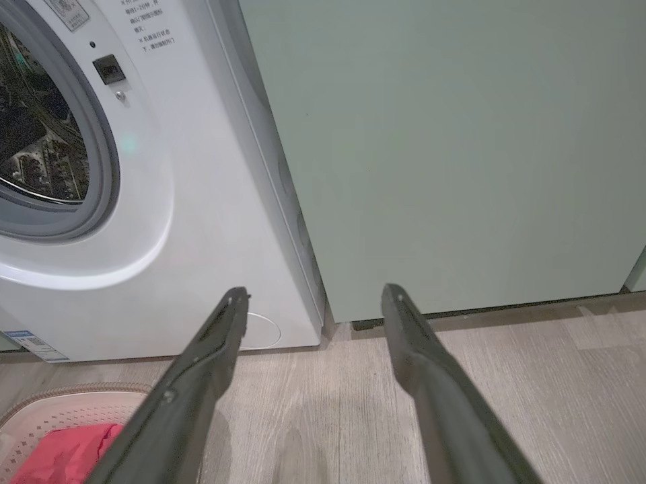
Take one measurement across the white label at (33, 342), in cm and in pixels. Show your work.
Physical span: about 10.6 cm
Opposite edges: (14, 330), (59, 360)
Apparent span = sqrt((59 - 14)^2 + (360 - 330)^2) = 54 px
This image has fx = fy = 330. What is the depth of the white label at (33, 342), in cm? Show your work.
Distance = focal length * physical span / apparent span = 330 * 10.6 / 54 = 64.8 cm
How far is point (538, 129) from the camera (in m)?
0.308
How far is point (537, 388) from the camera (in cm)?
46.7
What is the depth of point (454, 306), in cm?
49.0
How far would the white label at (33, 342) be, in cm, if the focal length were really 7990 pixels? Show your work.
Distance = focal length * physical span / apparent span = 7990 * 10.6 / 54 = 1568.4 cm
